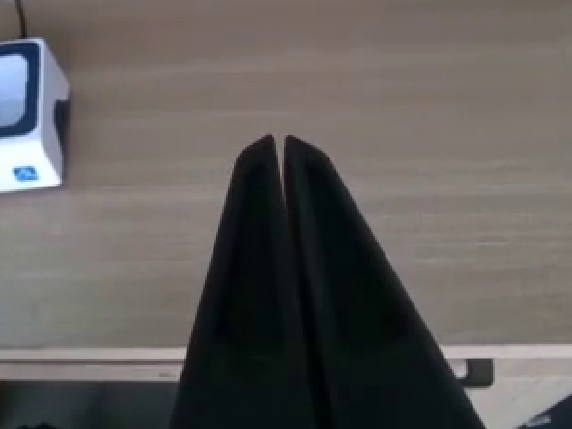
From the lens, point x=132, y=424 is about 105.8 cm away.
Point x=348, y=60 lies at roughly 55.9 cm from the camera.
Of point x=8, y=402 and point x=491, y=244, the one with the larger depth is point x=8, y=402.
